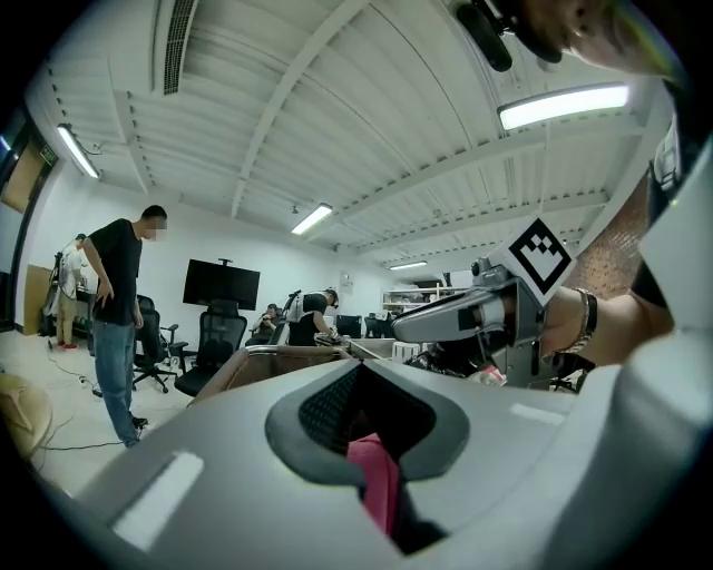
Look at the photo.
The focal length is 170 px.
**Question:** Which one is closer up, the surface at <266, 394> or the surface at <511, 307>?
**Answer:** surface at <266, 394>

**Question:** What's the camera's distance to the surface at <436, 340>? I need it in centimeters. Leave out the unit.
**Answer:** 16.3

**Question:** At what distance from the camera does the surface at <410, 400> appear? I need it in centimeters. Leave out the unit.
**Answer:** 6.6

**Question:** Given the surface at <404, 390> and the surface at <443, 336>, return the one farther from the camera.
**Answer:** surface at <443, 336>

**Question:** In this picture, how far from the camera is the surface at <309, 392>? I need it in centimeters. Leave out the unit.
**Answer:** 6.6

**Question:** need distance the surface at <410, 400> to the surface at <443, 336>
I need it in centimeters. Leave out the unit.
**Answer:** 11.4

